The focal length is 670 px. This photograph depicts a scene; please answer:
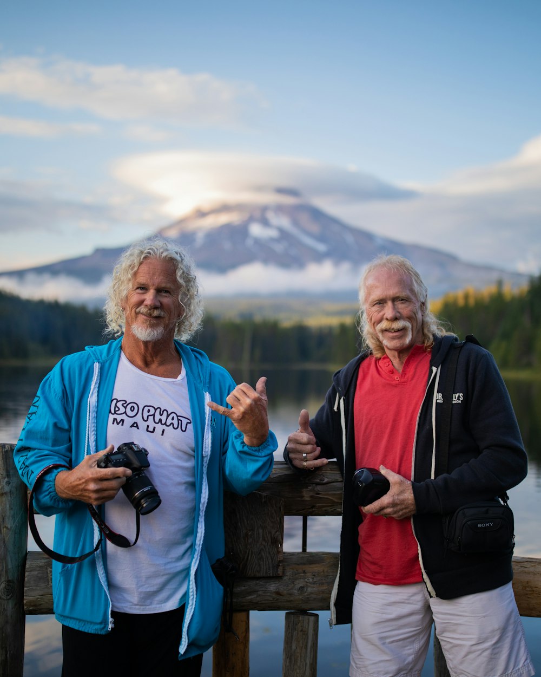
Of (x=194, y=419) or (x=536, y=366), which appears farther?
(x=536, y=366)

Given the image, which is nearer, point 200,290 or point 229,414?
point 229,414

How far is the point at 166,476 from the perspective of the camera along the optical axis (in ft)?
10.00

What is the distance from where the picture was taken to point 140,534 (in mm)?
2979

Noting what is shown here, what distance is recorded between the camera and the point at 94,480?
2789 mm

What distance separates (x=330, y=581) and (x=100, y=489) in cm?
146

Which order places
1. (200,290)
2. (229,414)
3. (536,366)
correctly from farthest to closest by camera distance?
(536,366) > (200,290) > (229,414)

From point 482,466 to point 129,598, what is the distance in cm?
167

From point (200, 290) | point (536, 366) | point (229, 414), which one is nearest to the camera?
point (229, 414)

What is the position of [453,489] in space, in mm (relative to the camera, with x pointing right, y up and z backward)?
(826, -682, -3039)

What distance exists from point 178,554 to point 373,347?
1.42 metres

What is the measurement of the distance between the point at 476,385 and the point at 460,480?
44 cm

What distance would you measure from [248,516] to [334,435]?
1.99ft

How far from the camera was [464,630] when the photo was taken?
3.06 metres

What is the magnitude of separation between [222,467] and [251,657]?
4552 mm

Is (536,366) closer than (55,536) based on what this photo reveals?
No

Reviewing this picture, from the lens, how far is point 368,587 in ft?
10.6

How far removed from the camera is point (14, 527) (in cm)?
333

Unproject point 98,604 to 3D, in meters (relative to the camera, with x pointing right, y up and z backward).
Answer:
(-0.73, -1.13, -2.87)

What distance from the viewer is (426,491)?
120 inches

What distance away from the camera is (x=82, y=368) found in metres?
3.09

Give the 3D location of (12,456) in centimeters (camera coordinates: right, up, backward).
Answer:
(-126, -57, -329)

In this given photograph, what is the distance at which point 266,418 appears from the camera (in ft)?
9.61
